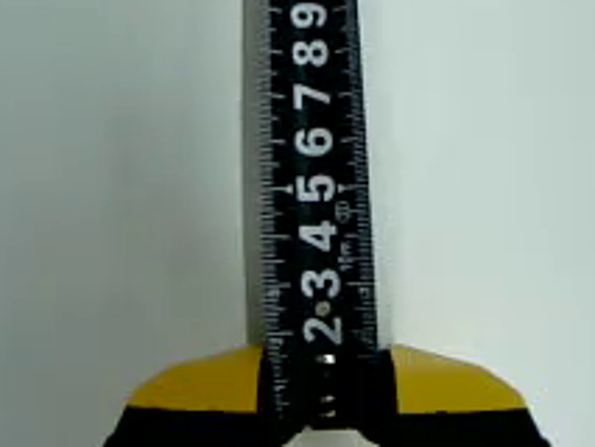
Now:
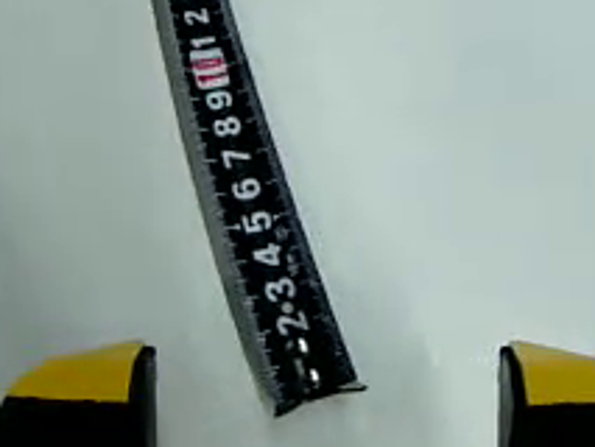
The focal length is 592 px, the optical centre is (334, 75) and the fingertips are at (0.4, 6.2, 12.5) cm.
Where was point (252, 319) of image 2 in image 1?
[273, 313]
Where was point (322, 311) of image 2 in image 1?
[365, 326]
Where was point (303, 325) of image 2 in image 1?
[335, 336]
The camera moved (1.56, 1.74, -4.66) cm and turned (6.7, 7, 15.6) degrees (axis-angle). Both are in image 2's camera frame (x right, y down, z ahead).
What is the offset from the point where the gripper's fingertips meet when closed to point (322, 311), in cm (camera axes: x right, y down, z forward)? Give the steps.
Same point in image 1: (365, 326)
Lens distortion: too large to triangulate
Depth by eye: about 14.7 cm
Right of the camera: about -0.3 cm
Down from the camera: about 6.2 cm
Offset = (right, down, depth) - fingertips = (-0.3, 6.2, 14.7) - (0.4, 6.2, 12.5) = (-0.7, 0.0, 2.2) cm
Between the fingers? no
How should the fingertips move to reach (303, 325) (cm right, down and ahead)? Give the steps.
Same point in image 1: (335, 336)
Lens distortion: too large to triangulate
Depth by eye: about 14.6 cm
Right of the camera: about -0.8 cm
Down from the camera: about 6.6 cm
Offset = (right, down, depth) - fingertips = (-0.8, 6.6, 14.6) - (0.4, 6.2, 12.5) = (-1.2, 0.4, 2.1) cm
Between the fingers? no
